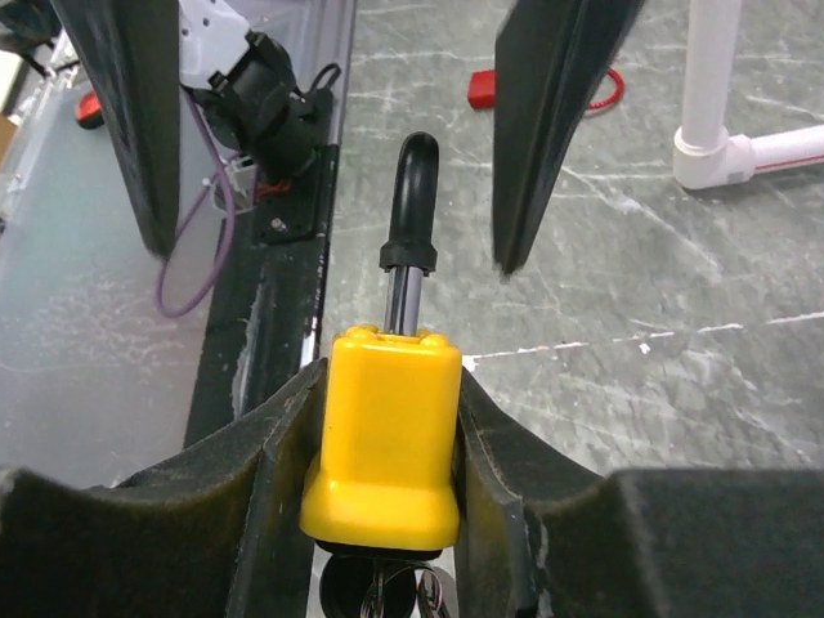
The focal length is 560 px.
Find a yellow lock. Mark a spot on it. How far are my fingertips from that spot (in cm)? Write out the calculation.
Where the fingertips would meet: pixel (386, 376), depth ~ 14.9 cm
Yellow lock: pixel (380, 502), depth ~ 9.2 cm
Forward = object depth - fingertip depth = 9.2 - 14.9 = -5.7 cm
Right of the fingertips ~ 0.1 cm
Down from the fingertips ~ 1.4 cm
Straight-line distance = sqrt(forward**2 + right**2 + down**2) = sqrt((-5.7)**2 + 0.1**2 + 1.4**2) = 5.9 cm
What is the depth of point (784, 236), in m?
0.384
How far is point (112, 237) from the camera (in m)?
0.656
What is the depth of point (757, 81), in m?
0.445
